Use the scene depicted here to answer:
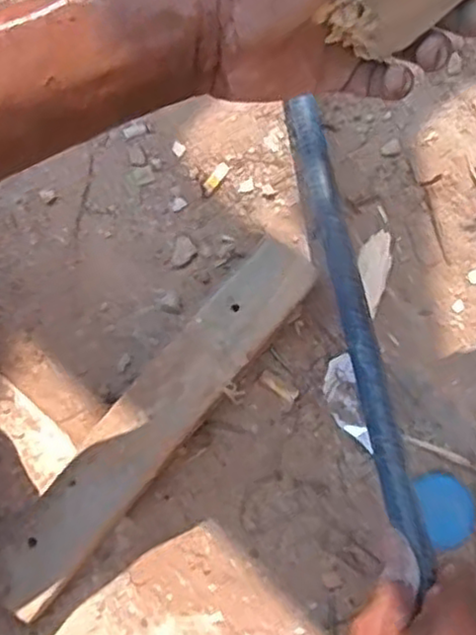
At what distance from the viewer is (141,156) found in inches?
23.97

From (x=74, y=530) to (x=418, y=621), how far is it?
25.3cm

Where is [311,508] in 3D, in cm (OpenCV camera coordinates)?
(5.7, 14.4, 55.4)

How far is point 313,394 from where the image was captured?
57.0 cm

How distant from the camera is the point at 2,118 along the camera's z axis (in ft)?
0.95

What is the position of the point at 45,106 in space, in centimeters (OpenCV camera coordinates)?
(-7.9, -8.8, 29.4)

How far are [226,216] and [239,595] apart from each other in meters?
0.30

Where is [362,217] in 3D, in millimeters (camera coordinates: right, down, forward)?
(105, -84, 584)

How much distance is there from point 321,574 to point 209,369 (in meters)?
0.18

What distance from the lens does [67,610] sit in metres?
0.54

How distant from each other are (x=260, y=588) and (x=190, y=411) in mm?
144

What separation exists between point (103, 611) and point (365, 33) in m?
0.44

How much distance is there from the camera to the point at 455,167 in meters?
0.59

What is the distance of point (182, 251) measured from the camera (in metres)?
0.60

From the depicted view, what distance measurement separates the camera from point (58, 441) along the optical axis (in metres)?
0.57

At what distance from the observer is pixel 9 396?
572 mm

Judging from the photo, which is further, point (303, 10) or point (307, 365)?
point (307, 365)

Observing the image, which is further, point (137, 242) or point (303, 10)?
point (137, 242)

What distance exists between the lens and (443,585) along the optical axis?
1.284 ft

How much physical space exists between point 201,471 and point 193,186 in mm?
235
